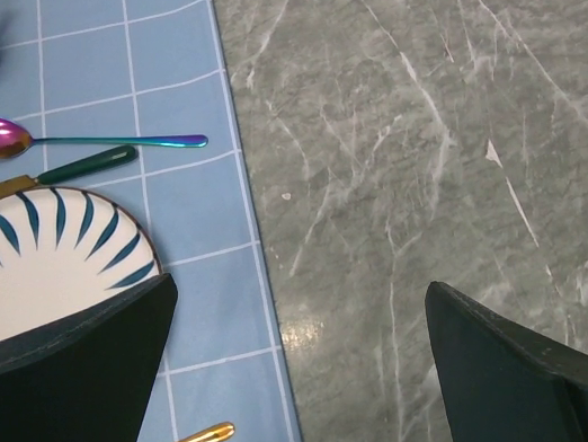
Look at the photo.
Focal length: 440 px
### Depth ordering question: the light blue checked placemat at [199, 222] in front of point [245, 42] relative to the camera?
yes

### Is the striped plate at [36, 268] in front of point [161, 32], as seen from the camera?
yes

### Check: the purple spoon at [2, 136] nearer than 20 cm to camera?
no

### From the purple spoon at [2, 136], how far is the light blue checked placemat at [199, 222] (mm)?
184

